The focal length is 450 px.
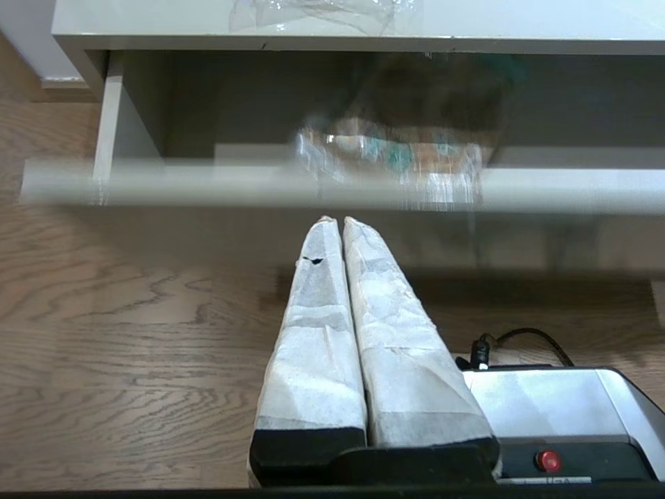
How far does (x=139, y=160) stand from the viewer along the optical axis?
469 mm

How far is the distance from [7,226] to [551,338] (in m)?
1.175

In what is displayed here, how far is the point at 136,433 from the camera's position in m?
0.848

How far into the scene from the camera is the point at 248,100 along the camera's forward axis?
0.585 meters

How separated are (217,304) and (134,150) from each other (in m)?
0.515

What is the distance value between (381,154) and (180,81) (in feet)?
0.932

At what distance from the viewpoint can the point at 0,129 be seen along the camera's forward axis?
99.7 centimetres

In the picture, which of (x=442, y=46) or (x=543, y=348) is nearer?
(x=442, y=46)

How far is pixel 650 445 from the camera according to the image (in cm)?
65.7

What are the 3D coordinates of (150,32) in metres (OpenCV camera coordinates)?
(-0.151, -0.179, 0.367)

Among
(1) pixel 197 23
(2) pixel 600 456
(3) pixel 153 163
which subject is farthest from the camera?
(2) pixel 600 456

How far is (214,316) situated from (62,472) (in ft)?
1.349

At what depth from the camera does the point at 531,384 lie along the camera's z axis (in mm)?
676

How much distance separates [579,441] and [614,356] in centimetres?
37.5

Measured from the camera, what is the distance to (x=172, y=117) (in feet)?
1.862

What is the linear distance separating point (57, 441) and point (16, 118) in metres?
0.729

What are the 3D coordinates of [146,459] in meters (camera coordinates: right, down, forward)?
(-0.357, 0.401, 0.839)

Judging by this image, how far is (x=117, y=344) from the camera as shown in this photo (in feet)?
2.904

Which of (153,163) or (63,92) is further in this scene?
(63,92)

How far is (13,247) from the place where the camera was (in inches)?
36.48

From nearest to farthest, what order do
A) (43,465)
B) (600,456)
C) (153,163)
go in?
(153,163) → (600,456) → (43,465)

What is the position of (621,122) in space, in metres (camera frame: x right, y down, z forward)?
(0.373, -0.164, 0.617)

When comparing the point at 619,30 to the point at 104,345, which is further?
the point at 104,345
